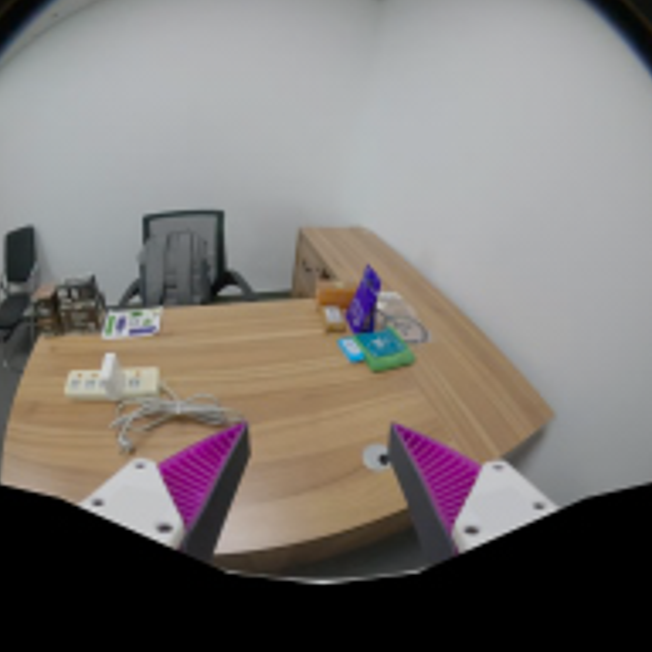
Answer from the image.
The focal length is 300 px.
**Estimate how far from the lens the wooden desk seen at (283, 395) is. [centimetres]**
67.4 cm

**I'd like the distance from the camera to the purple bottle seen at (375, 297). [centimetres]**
82.4 cm

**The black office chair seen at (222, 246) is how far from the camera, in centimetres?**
132.1 cm

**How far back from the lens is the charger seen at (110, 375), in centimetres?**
47.5 cm

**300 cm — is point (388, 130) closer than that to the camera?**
Yes

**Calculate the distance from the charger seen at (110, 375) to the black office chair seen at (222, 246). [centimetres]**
97.5 cm

